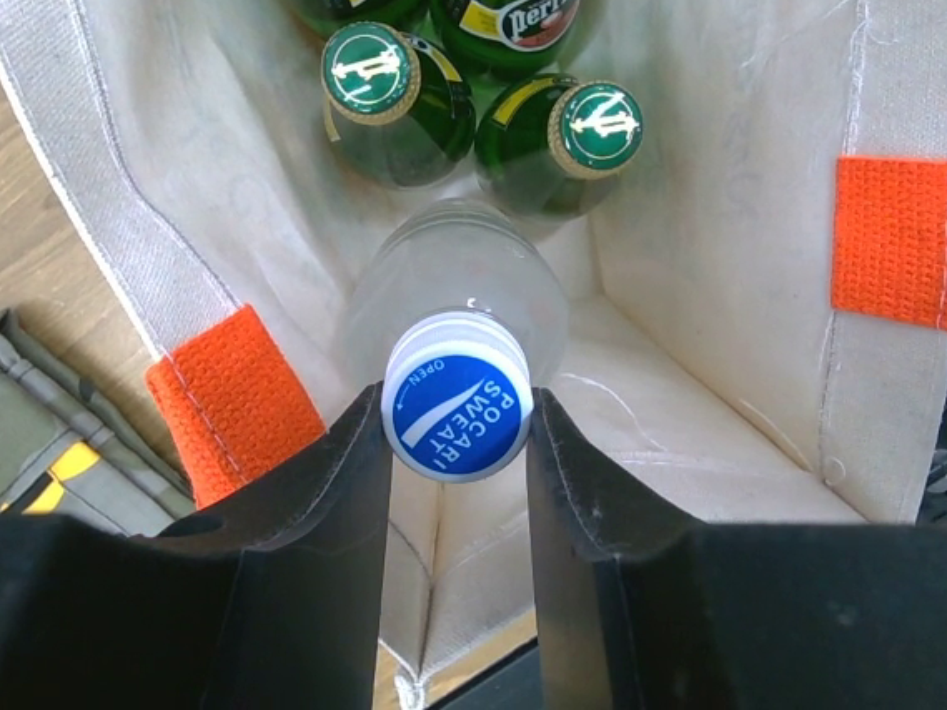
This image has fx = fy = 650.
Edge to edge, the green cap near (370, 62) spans 2.7 cm.
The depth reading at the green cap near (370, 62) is 18.2 cm.
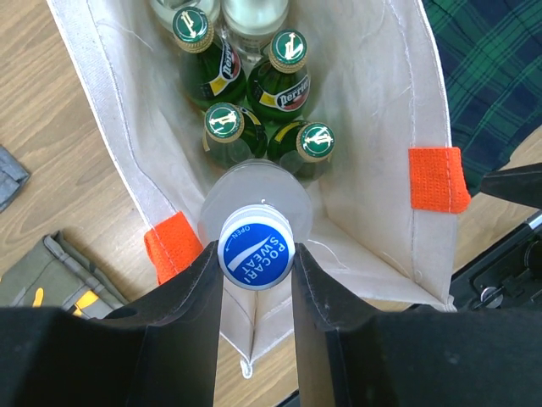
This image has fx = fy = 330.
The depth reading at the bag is 24.1 cm.
